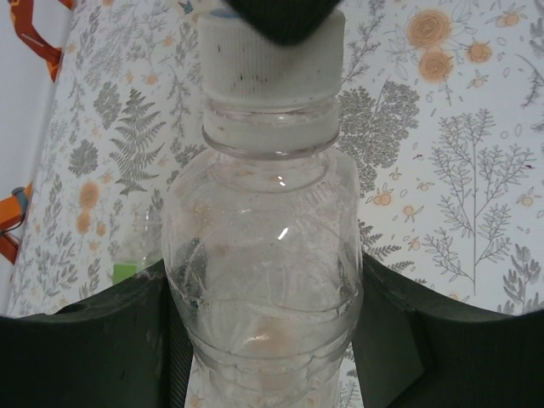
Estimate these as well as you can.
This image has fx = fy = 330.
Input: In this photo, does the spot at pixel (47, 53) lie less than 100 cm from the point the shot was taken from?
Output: Yes.
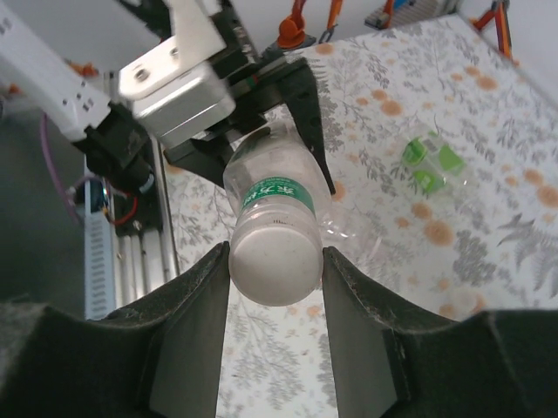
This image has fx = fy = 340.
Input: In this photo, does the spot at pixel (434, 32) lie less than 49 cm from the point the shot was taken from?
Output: No.
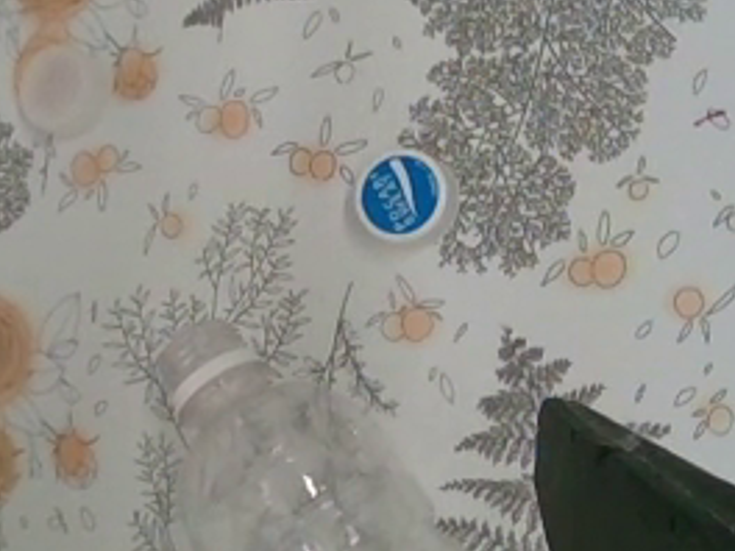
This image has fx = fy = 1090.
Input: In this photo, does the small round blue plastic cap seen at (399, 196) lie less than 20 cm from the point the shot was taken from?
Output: No.
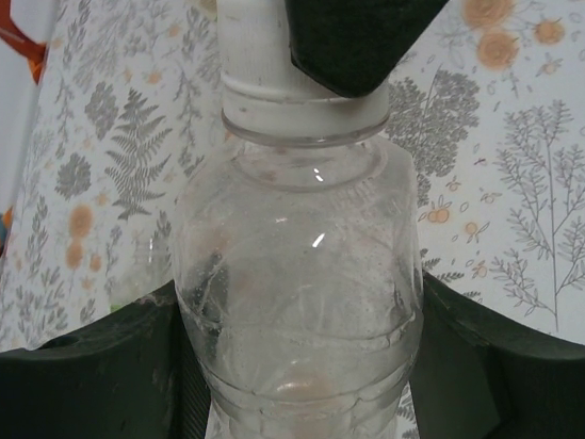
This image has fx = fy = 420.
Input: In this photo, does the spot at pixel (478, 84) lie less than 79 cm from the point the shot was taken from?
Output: Yes.
